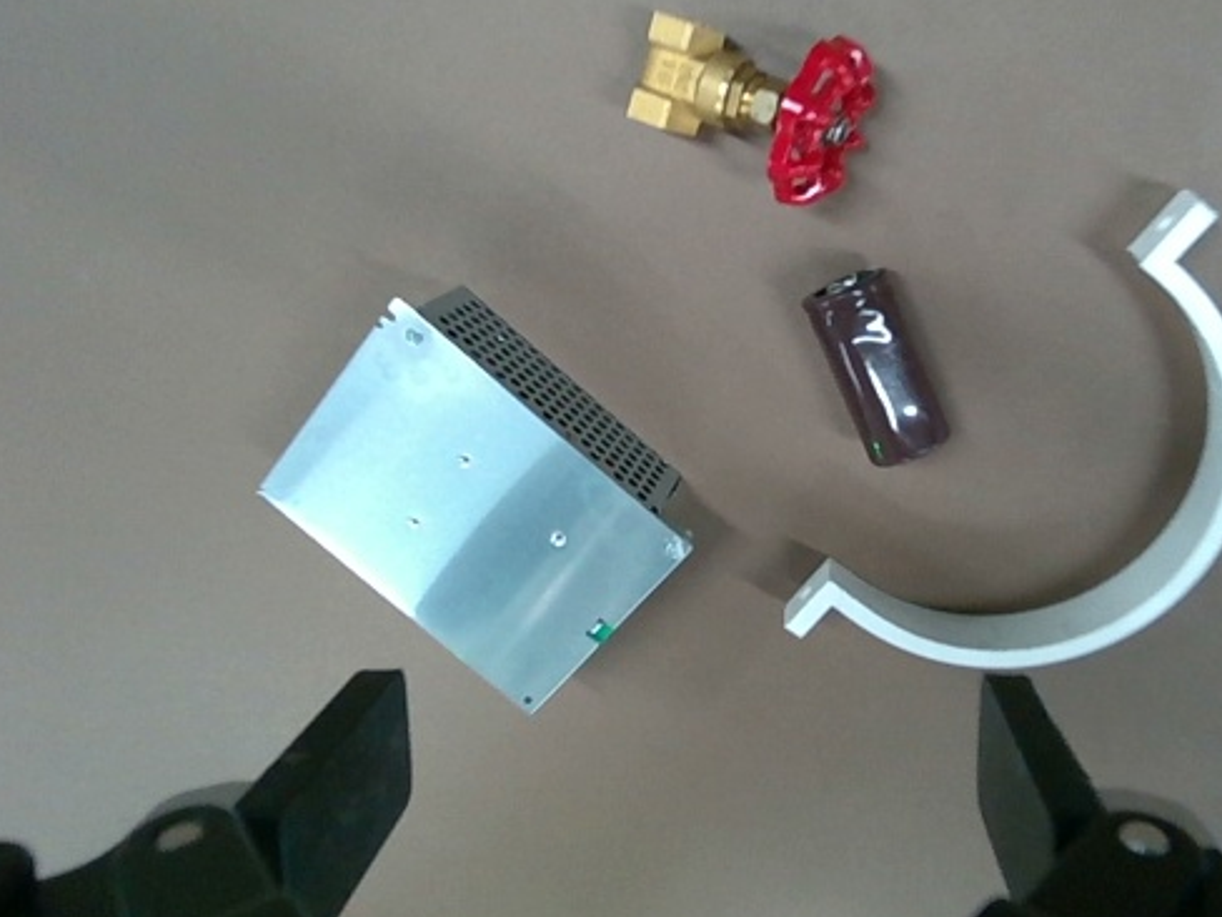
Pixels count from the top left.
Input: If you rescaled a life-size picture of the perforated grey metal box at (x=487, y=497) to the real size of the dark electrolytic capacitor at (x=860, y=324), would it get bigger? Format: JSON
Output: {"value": "no"}
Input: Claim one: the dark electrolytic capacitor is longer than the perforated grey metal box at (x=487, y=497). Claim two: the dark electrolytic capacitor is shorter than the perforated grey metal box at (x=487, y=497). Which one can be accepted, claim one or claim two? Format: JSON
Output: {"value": "claim two"}
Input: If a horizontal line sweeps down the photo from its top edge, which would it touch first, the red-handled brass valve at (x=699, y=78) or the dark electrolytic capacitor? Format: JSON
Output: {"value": "the red-handled brass valve"}
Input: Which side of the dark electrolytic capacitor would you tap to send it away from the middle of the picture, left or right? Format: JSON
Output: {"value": "left"}
